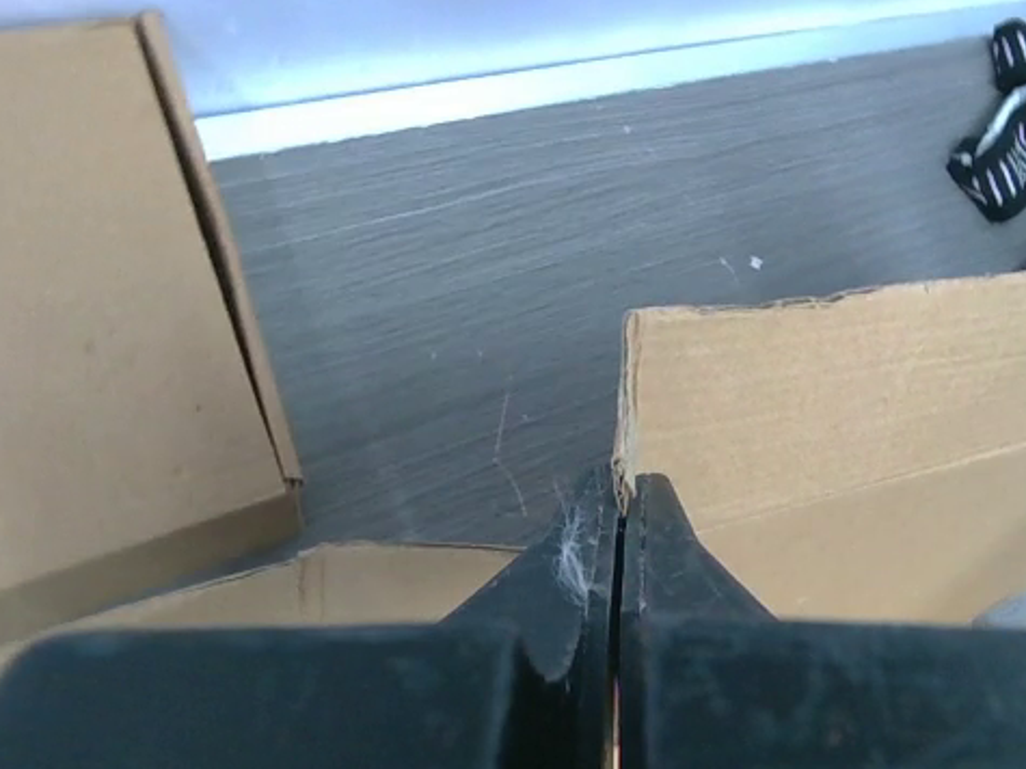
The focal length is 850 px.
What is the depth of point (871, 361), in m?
0.206
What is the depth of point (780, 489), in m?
0.219
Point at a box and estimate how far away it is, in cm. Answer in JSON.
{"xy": [115, 454], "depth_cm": 26.8}
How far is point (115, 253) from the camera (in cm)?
28.0
